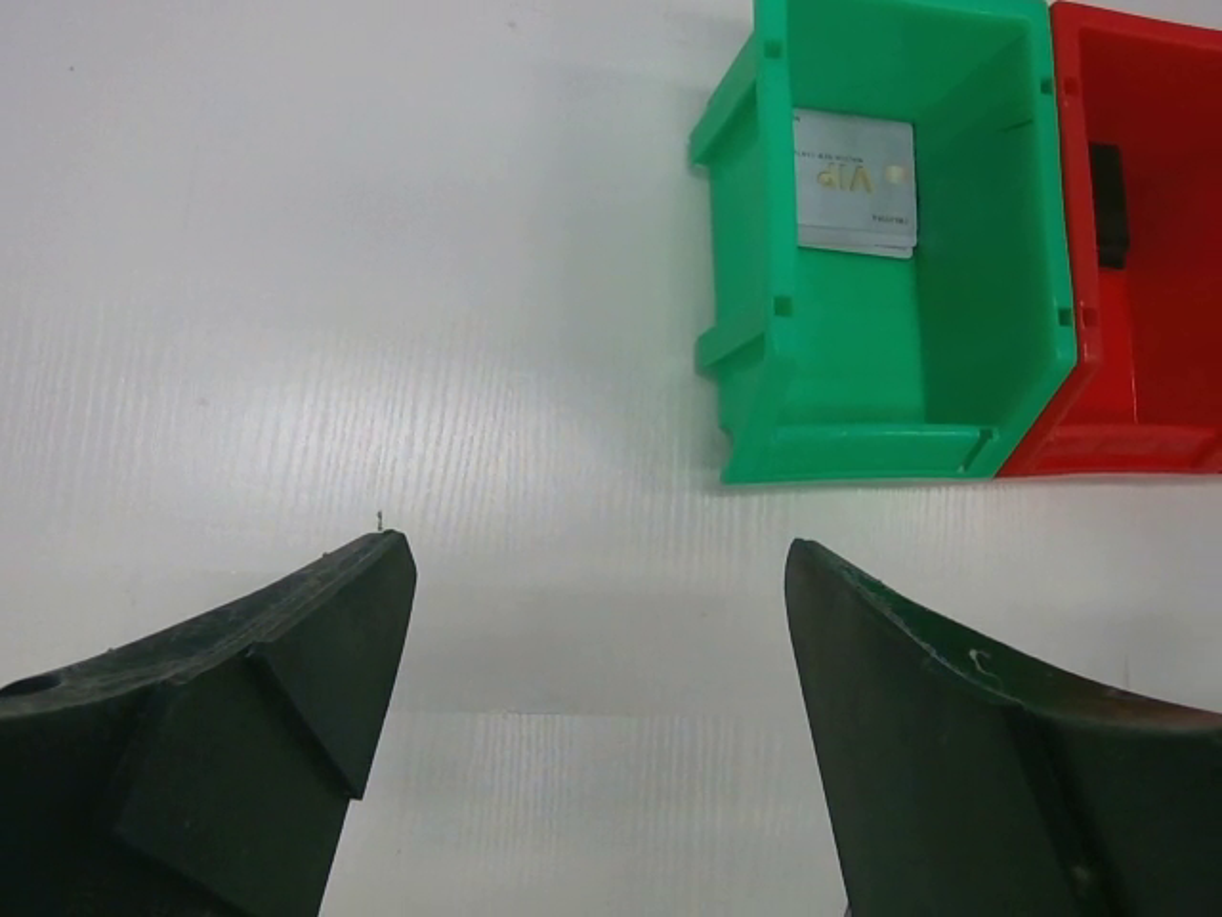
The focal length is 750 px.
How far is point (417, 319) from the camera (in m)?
0.294
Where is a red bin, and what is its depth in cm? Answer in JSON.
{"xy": [1138, 81], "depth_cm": 31.3}
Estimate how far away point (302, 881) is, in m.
0.100
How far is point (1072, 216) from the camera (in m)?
0.272
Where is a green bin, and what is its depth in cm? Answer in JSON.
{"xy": [854, 363], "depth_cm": 33.2}
